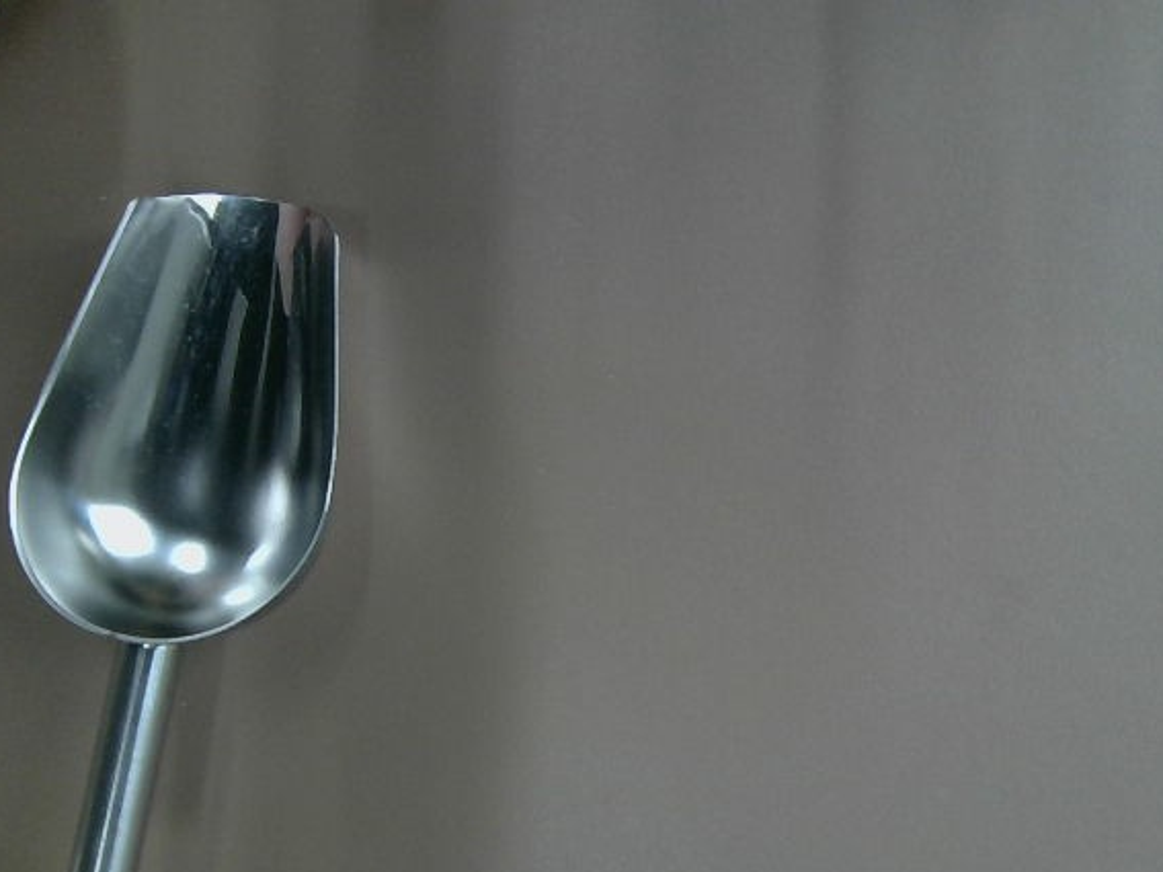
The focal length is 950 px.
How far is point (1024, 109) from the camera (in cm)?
30.7
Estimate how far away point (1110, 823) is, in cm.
31.5
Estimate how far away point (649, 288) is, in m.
0.314
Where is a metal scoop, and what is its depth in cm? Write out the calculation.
Position in the image: (173, 470)
Edge pixels: (12, 513), (255, 612)
Size in the image = √((255 − 12)² + (612 − 513)²) = 262 px
Actual size ≈ 7.7 cm
Distance = focal length × actual size / size in the image = 950 × 7.7 / 262 = 27.9 cm
